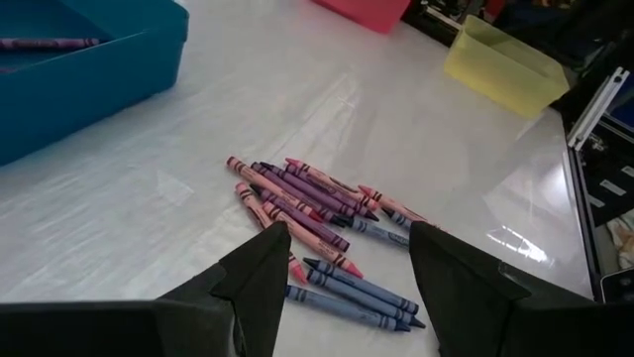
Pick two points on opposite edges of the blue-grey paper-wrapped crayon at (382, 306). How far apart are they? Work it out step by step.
Real size ≈ 9.2 cm
Edges: (307, 274), (424, 325)
Size in the image = √((424 − 307)² + (325 − 274)²) = 128 px
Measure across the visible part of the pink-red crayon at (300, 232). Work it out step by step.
Real size ≈ 8.9 cm
Edges: (263, 205), (362, 277)
Size in the image = √((362 − 263)² + (277 − 205)²) = 122 px
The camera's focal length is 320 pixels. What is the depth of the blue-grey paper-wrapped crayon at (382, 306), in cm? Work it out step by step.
Distance = focal length × real size ÷ size in the image = 320 × 9.2 ÷ 128 = 23.0 cm
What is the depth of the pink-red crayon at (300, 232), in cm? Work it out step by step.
Distance = focal length × real size ÷ size in the image = 320 × 8.9 ÷ 122 = 23.3 cm
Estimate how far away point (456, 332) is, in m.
0.08
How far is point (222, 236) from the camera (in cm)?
22.3
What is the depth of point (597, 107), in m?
0.53
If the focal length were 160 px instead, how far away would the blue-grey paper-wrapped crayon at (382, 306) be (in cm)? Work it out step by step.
Distance = focal length × real size ÷ size in the image = 160 × 9.2 ÷ 128 = 11.5 cm
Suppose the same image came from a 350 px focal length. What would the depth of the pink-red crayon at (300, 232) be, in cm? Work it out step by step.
Distance = focal length × real size ÷ size in the image = 350 × 8.9 ÷ 122 = 25.5 cm
